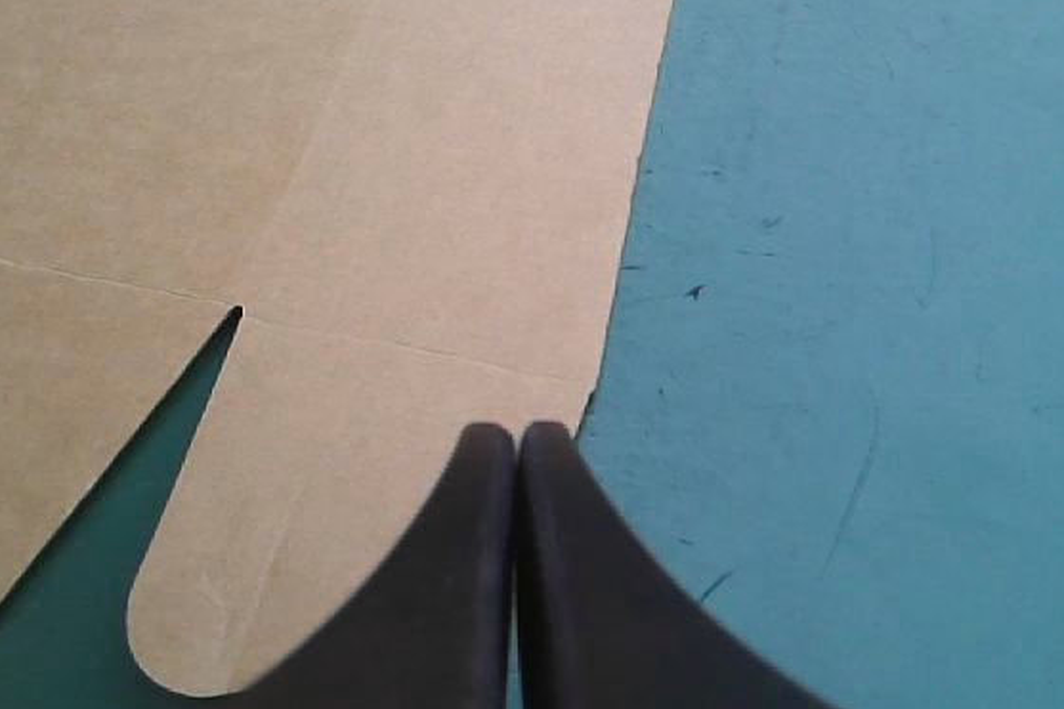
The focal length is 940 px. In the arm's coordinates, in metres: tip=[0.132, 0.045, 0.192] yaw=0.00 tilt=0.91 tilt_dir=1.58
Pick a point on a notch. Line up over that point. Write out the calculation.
Notch: at (232, 323)
Where the gripper would land: (504, 636)
Gap right in the image ~ -0.077 m
Gap up in the image ~ 0.079 m
Image right, in the arm's axes = (cos(yaw), sin(yaw)) = (cos(0.00), sin(0.00)) = (1.000, 0.000)
Image up, in the arm's axes = (-sin(yaw), cos(yaw)) = (0.000, 1.000)
Move = gap right * image right + gap up * image up = -0.077 * (1.000, 0.000) + 0.079 * (0.000, 1.000) = (-0.077, 0.079) m
Goal = tip + move = (0.132, 0.045) + (-0.077, 0.079) = (0.055, 0.124) m
Length of the move = sqrt((-0.077)**2 + 0.079**2) = 0.110 m
Lined up already (within 0.02 m)? 0.110 >= 0.02, so no
